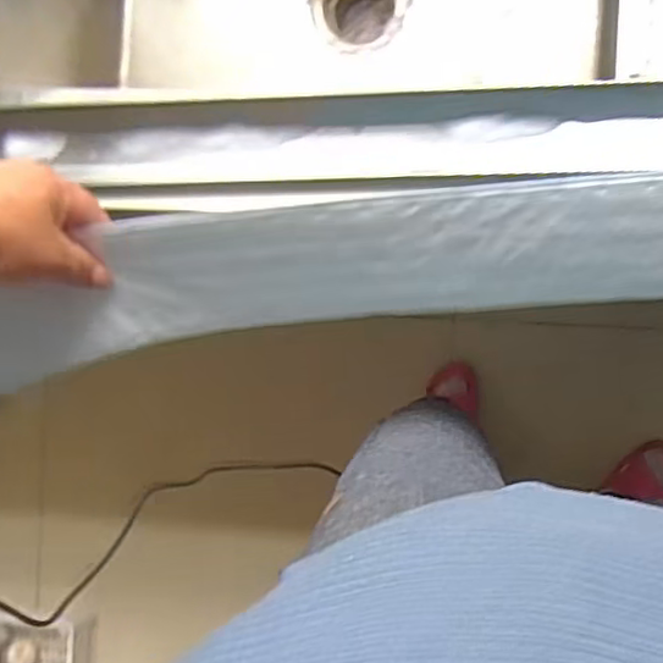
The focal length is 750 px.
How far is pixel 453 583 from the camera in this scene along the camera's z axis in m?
0.21

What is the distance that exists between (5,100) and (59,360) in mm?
320

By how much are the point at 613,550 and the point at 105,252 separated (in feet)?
1.23

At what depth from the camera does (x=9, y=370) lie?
0.52 m

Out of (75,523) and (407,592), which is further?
(75,523)

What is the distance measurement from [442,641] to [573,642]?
36mm

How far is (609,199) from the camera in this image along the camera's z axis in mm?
440

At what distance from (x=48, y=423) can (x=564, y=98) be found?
1285mm

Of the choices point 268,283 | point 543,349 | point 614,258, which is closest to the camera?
point 614,258

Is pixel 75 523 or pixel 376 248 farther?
pixel 75 523

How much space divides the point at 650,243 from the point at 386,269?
173 millimetres

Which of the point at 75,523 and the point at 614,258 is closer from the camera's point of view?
the point at 614,258

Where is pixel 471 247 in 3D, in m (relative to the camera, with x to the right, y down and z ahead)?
(0.092, -0.053, 0.477)

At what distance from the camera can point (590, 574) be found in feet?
0.70

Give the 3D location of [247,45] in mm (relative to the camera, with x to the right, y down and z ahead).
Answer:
(-89, -329, 926)

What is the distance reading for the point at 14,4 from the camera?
795mm

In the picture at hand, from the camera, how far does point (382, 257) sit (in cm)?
49.2

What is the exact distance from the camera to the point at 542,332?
1462 mm

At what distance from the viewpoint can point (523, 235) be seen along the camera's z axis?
0.46 meters

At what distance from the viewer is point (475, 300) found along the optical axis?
0.51 meters

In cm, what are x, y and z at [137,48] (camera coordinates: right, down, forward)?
(-21.7, -32.7, 95.2)

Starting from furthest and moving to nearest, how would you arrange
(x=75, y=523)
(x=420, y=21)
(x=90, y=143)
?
(x=75, y=523)
(x=420, y=21)
(x=90, y=143)

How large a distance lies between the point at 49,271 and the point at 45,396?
1.19 m
